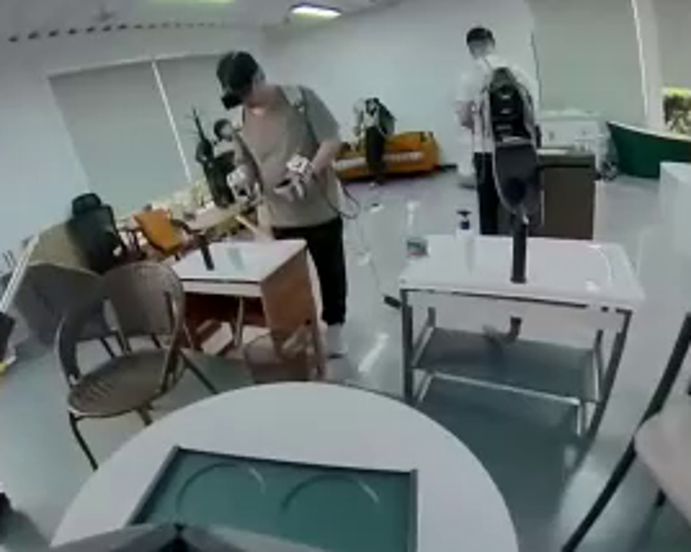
How far is the box at (x=284, y=512) from the surface at (x=246, y=328)? Answer: About 5.9 ft.
Depth to the box at (x=284, y=512), please. Answer: Estimated at 1.0 ft.
How far into the scene is the surface at (x=184, y=460), counting from the camera? Answer: The camera is 1.2 ft from the surface at (x=184, y=460).
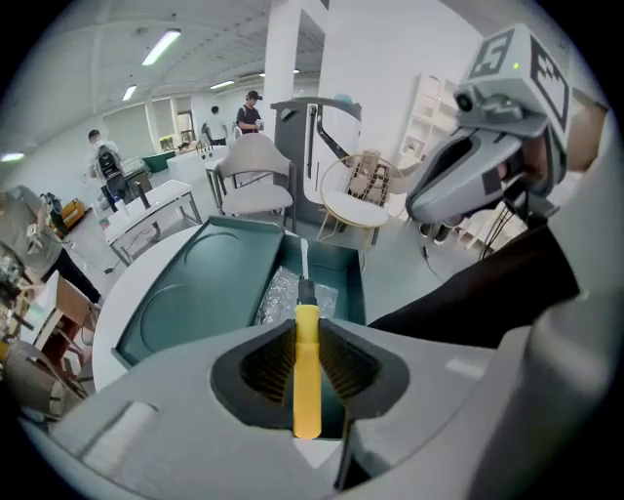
How far is the screwdriver at (x=306, y=372) from the surface at (x=409, y=128)? Answer: About 8.0 ft.
Depth to the screwdriver at (x=306, y=372), please. Answer: Estimated at 0.3 ft.
How far into the scene is the surface at (x=294, y=187), counting from the camera? Answer: The camera is 3.1 ft from the surface at (x=294, y=187).
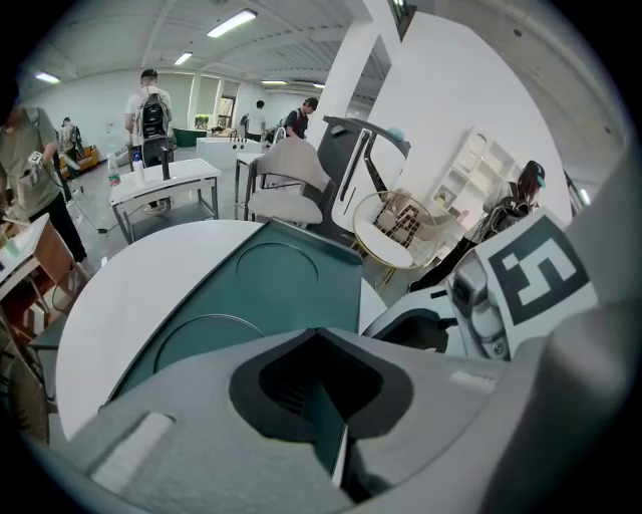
How far is the surface at (x=347, y=251) from the surface at (x=210, y=293)? Answer: About 0.5 ft.
Depth to the surface at (x=295, y=265), please. Answer: Estimated at 0.5 ft.
How far into the scene is the surface at (x=421, y=311), counting from the camera? Answer: The camera is 0.4 ft from the surface at (x=421, y=311).
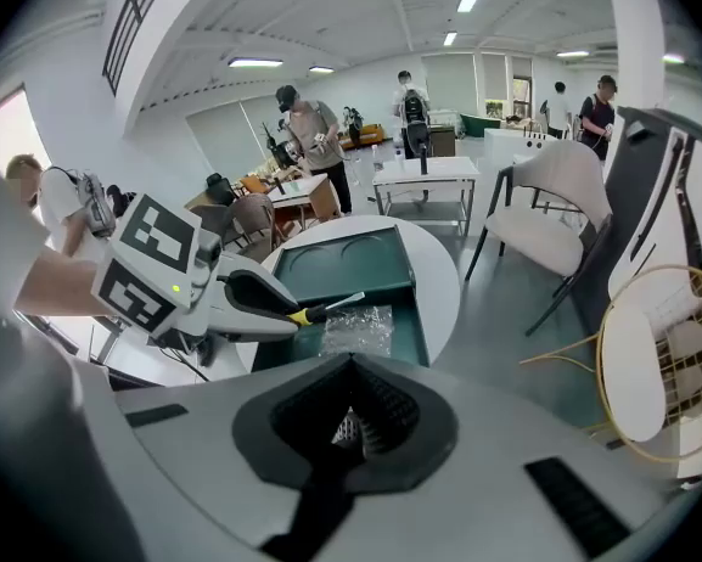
How far is the surface at (x=232, y=186) from the surface at (x=203, y=304)? Answer: About 15.9 ft.
Depth to the surface at (x=278, y=140), please. Answer: Estimated at 14.7 ft.
How far into the scene is the surface at (x=438, y=327), counting from the camera? Answer: The camera is 0.9 ft from the surface at (x=438, y=327).
